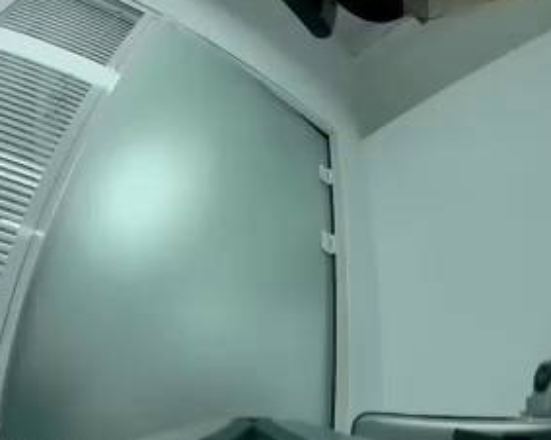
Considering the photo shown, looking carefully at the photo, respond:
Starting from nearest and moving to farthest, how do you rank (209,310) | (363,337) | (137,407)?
(137,407) → (209,310) → (363,337)

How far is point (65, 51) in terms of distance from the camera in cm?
64.6

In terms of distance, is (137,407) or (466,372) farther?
(466,372)

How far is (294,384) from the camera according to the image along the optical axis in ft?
2.32

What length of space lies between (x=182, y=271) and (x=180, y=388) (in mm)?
261

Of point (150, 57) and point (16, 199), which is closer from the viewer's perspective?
point (16, 199)

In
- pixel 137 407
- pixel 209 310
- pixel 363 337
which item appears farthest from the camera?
pixel 363 337

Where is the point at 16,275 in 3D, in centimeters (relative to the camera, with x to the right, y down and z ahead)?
(-46.8, 8.1, 41.5)

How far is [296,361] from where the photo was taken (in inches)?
29.20

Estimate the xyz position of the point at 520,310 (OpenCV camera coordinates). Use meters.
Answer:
(0.695, 0.222, 0.669)

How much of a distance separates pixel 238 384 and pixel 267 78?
3.543 ft

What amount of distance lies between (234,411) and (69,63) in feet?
3.18

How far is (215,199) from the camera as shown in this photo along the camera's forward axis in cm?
77.6

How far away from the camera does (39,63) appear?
0.59 metres

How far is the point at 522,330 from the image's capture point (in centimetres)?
64.4

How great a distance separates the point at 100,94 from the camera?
66.6 centimetres

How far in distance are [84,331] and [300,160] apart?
87.3cm

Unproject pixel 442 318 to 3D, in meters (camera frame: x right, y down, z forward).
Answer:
(0.534, 0.292, 0.826)

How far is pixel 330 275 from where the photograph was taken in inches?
37.44

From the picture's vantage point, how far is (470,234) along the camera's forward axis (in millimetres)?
865

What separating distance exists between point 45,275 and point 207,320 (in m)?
0.36

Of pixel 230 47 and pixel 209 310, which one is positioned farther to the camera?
pixel 230 47

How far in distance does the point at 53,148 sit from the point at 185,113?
1.246ft
